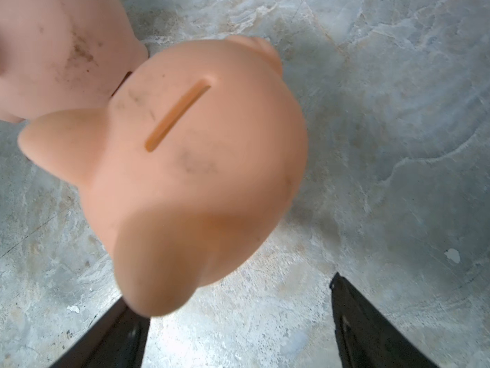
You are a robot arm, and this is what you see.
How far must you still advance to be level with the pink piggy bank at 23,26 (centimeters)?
7.8
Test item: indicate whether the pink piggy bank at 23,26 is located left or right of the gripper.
left
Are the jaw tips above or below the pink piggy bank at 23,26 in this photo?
below
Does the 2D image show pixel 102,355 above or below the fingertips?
below
